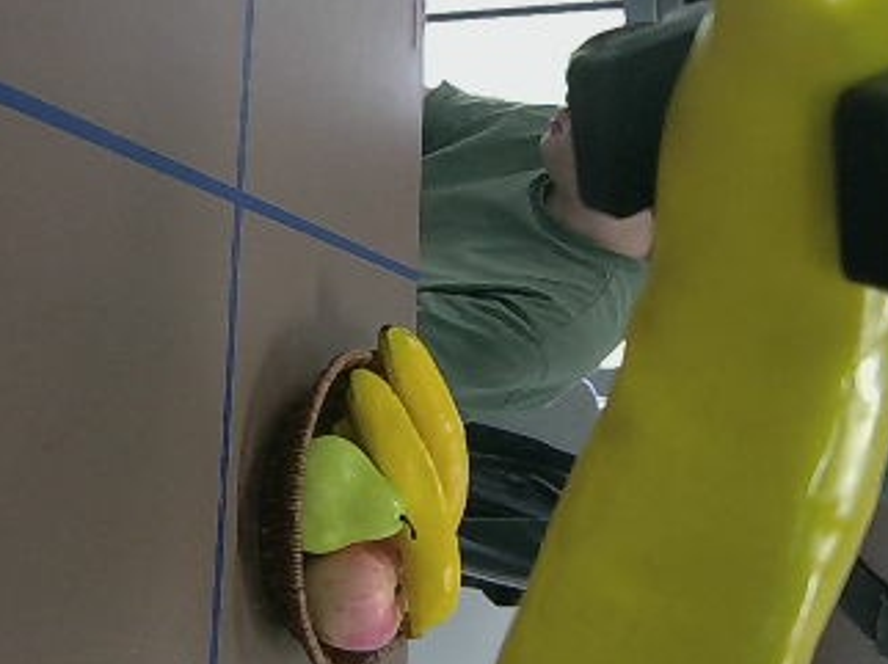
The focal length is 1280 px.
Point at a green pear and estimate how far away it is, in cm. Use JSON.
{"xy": [357, 505], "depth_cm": 83.4}
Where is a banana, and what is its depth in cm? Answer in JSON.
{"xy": [404, 356], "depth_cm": 94.0}
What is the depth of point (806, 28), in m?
0.126
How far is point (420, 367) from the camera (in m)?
0.947
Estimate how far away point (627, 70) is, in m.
0.163
